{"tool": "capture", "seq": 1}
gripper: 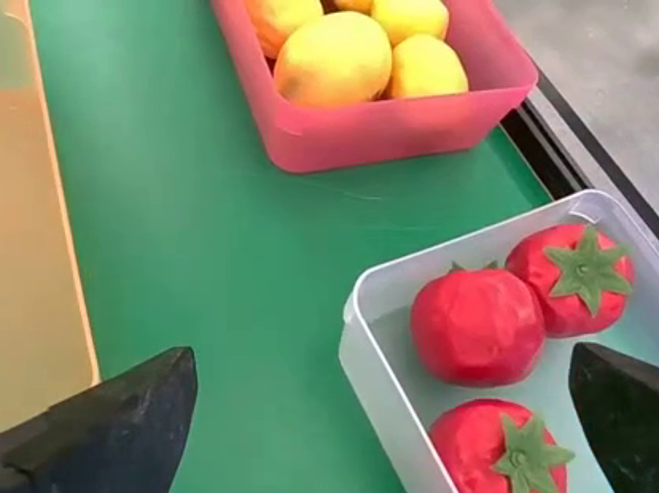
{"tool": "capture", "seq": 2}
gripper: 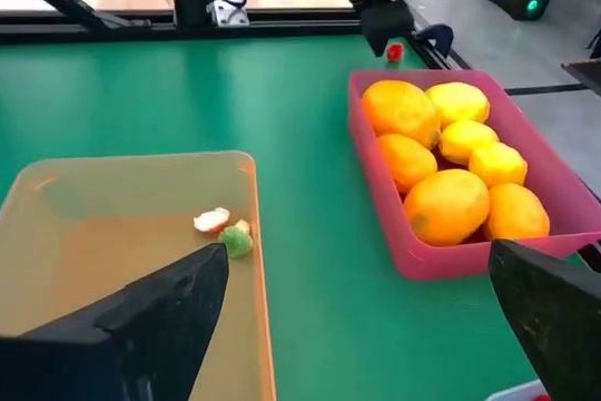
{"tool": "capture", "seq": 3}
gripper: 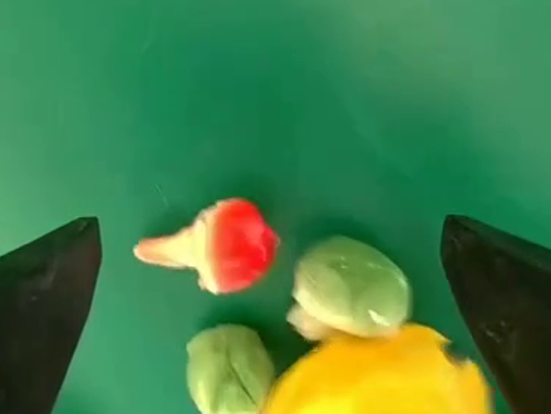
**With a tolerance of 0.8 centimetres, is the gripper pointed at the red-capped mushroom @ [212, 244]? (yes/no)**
no

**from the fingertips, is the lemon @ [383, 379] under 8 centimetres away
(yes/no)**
yes

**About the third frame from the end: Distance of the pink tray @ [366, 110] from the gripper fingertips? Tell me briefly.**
Something like 22.8 centimetres.

